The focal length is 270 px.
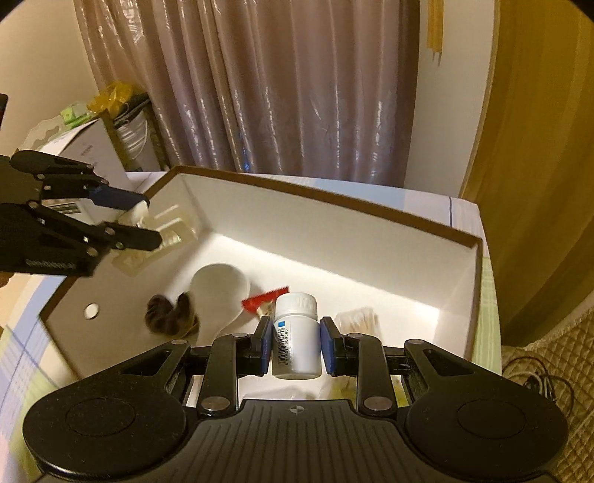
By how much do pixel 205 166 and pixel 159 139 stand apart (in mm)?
379

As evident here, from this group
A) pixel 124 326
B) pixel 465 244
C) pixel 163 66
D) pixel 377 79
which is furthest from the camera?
pixel 163 66

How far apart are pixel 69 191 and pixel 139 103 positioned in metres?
1.411

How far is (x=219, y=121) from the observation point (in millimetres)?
1265

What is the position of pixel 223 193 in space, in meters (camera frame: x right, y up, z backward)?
(-0.085, 0.072, -0.304)

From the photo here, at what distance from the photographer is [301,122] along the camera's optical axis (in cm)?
127.0

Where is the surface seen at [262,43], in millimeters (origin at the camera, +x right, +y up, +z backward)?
(-150, 922, -932)

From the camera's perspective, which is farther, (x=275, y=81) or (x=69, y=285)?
(x=275, y=81)

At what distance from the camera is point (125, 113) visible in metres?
1.058

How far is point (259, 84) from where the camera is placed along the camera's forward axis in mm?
1120

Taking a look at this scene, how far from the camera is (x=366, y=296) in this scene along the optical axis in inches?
11.72

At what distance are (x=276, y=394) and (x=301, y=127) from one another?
4.339 feet

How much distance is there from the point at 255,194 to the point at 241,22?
114.5 cm

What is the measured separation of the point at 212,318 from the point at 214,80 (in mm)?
1243

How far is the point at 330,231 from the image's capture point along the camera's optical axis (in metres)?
0.267

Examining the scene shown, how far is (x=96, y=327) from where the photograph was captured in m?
0.252

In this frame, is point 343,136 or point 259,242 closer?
point 259,242

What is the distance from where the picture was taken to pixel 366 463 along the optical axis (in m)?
0.039

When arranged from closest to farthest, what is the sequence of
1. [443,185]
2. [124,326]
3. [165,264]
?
1. [124,326]
2. [165,264]
3. [443,185]

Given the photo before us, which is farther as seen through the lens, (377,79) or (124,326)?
(377,79)

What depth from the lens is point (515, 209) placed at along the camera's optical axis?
1.175 ft

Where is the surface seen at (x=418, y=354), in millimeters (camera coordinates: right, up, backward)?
(38, -31, -78)

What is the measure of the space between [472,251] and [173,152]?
1.706 m
